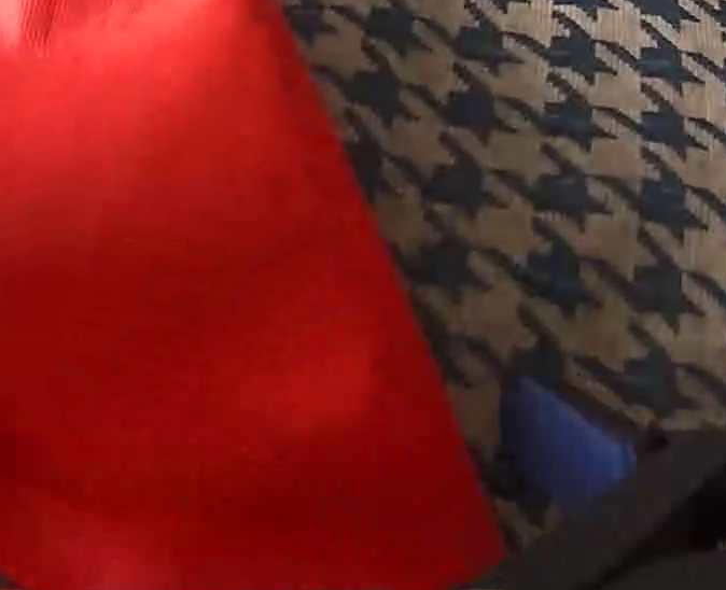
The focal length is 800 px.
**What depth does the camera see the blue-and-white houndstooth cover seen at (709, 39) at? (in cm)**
19.6 cm

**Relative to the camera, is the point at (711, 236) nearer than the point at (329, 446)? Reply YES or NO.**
NO

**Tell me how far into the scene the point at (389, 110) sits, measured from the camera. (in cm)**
19.1 cm

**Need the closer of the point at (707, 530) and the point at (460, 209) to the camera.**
The point at (707, 530)

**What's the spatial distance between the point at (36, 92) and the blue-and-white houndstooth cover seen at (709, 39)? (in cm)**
17.9 cm

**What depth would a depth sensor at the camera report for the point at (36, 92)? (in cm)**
18.4 cm

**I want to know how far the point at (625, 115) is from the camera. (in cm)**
18.7 cm

